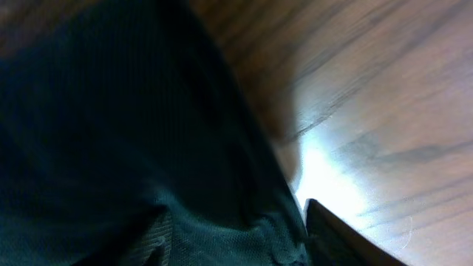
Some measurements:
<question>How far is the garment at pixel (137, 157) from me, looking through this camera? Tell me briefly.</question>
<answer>It's about 3.1in away.</answer>
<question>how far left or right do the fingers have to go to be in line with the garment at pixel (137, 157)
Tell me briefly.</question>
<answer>It's 1.2in to the left.</answer>
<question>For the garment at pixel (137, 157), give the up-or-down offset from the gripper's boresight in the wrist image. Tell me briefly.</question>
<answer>1.2in up in the tool frame.</answer>
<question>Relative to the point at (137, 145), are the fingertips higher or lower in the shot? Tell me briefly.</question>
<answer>The fingertips are lower in the shot.</answer>
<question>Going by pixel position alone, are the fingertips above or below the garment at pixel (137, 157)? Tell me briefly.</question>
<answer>In the photo, the fingertips are below the garment at pixel (137, 157).</answer>
